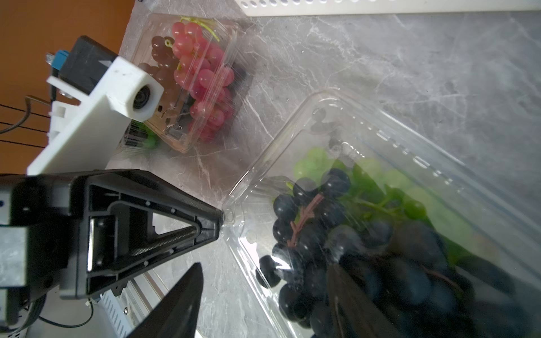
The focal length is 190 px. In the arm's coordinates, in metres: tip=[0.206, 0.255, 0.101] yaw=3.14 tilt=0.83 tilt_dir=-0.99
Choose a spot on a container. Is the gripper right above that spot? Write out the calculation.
Container: pixel (442, 265)
Spot straight below the gripper: (292, 258)
Gap right in the image ≈ 0.076 m
Gap up in the image ≈ 0.005 m (as if seen from straight overhead; perspective puts the point's pixel below the landing spot)
Image right, in the arm's axes = (cos(yaw), sin(yaw)) = (cos(3.14), sin(3.14)) = (-1.000, 0.002)
Image up, in the arm's axes = (-sin(yaw), cos(yaw)) = (-0.002, -1.000)
Move = gap right · image right + gap up · image up = 0.076 · (-1.000, 0.002) + 0.005 · (-0.002, -1.000) = (-0.076, -0.005) m
Target = tip + move = (0.206, 0.255) + (-0.076, -0.005) = (0.130, 0.250) m
Length of the move = √((-0.076)² + (-0.005)²) = 0.076 m
Lined up (within 0.02 m)? 0.076 ≥ 0.02, so no
